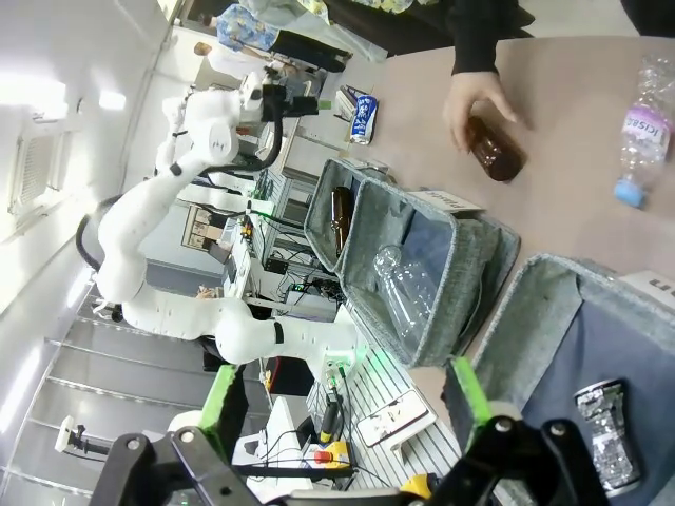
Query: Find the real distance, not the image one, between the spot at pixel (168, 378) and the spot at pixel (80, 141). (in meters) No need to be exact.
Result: Roughly 2.5 m.
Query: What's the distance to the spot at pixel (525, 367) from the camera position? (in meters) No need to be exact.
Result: Roughly 0.4 m.
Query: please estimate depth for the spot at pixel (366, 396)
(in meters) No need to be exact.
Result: Roughly 1.0 m.
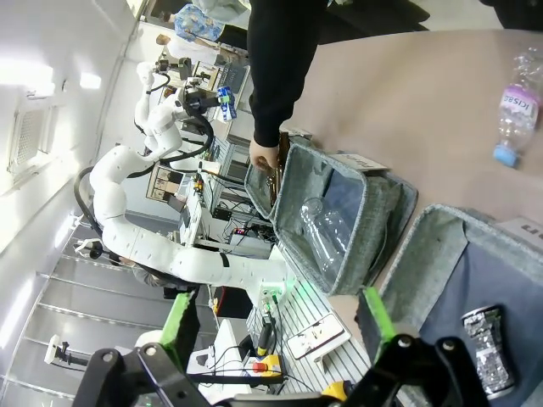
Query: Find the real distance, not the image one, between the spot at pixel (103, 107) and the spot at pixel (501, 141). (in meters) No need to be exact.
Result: Roughly 5.1 m.
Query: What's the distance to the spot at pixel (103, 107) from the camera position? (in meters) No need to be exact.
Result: Roughly 4.2 m.
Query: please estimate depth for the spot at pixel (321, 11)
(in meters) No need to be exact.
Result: Roughly 0.4 m.
